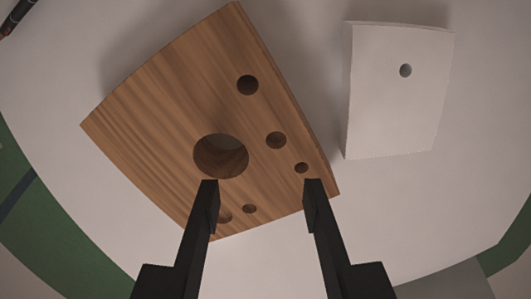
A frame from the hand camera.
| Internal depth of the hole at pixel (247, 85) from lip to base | 2.2 cm |
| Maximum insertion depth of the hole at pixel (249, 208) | 0.5 cm |
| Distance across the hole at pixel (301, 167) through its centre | 1.0 cm |
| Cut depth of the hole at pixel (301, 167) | 1.1 cm |
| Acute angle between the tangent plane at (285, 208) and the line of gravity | 90° |
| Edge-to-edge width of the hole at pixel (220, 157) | 3.7 cm |
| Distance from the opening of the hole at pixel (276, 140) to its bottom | 0.8 cm |
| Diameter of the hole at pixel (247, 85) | 1.2 cm |
